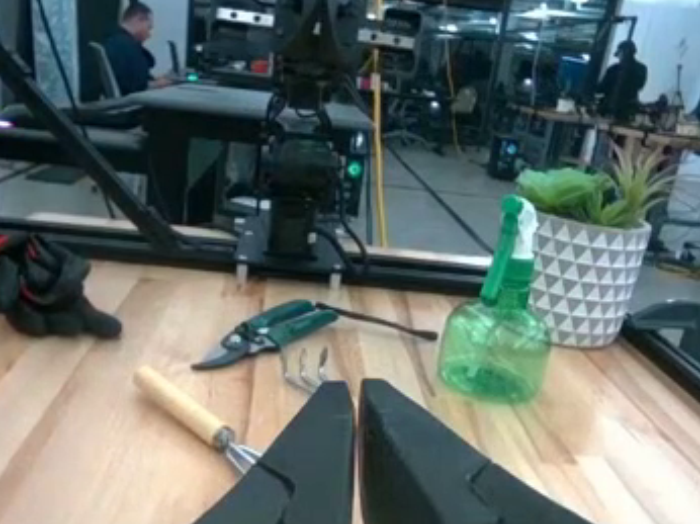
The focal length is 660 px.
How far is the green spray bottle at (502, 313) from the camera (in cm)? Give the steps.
Actual size: about 15.6 cm
Endpoints: (484, 399), (527, 204)
Size in pixels = sqrt((527 - 484)^2 + (399 - 204)^2) = 200 px
Depth = focal length * actual size / size in pixels = 660 * 15.6 / 200 = 51.5 cm
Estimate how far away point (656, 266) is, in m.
4.53
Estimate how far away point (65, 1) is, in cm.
493.5
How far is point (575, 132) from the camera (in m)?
5.28
